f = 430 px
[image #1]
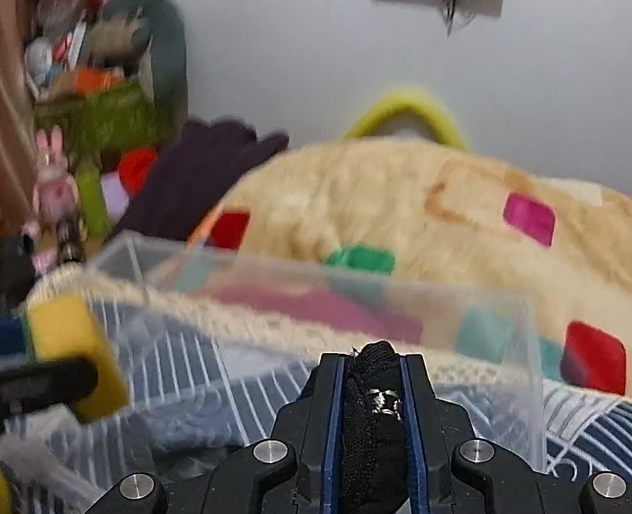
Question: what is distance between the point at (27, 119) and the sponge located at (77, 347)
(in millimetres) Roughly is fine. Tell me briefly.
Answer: 1722 millimetres or so.

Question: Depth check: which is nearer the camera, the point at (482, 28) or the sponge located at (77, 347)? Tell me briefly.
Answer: The sponge located at (77, 347) sits closer.

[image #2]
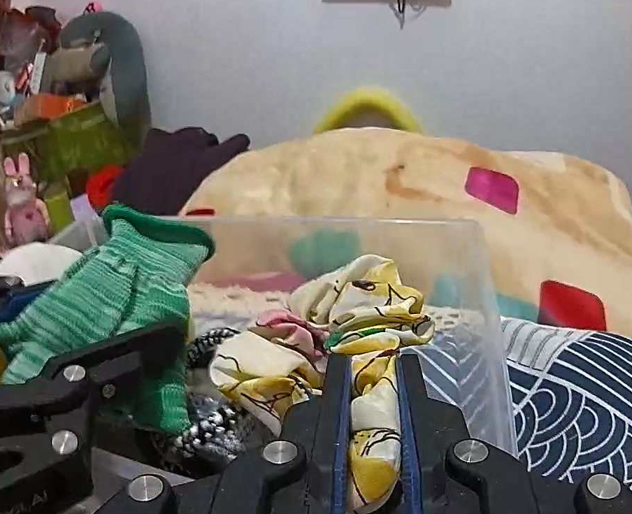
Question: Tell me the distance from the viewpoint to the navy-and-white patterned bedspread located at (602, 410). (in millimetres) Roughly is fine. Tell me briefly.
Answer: The camera is 150 millimetres from the navy-and-white patterned bedspread located at (602, 410).

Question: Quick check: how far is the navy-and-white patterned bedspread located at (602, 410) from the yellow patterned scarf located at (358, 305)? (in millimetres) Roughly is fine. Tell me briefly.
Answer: About 125 millimetres, straight-line.

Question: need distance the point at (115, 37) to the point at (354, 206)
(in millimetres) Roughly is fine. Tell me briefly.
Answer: Around 1399 millimetres.

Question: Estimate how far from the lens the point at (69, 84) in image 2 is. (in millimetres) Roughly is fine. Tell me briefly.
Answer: 1440 millimetres, roughly.

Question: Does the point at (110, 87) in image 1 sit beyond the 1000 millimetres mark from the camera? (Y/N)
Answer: Y

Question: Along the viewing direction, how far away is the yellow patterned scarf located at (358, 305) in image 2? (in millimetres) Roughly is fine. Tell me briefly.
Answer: Somewhere near 132 millimetres.

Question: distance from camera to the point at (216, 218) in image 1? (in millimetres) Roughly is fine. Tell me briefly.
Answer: Roughly 660 millimetres from the viewpoint.

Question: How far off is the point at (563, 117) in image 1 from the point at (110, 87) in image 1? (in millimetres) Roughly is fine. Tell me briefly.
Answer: Best guess: 1527 millimetres.

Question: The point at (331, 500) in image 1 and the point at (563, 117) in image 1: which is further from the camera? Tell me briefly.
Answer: The point at (563, 117) in image 1 sits farther back.

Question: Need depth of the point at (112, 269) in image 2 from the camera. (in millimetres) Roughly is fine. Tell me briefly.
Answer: Estimated at 156 millimetres.

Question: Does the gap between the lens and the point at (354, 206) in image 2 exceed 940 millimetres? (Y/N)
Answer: N

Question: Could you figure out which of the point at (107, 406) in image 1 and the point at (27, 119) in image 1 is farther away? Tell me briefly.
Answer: The point at (27, 119) in image 1 is more distant.

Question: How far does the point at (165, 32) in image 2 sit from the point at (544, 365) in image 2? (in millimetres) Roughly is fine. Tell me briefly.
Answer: Close to 1696 millimetres.

